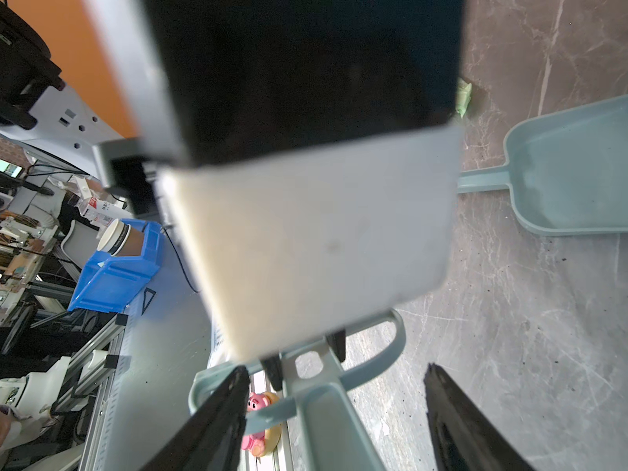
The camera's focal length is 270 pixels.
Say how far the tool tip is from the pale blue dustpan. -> 29.9 cm
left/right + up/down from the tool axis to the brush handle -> 0.0 cm to the left, then 0.8 cm down
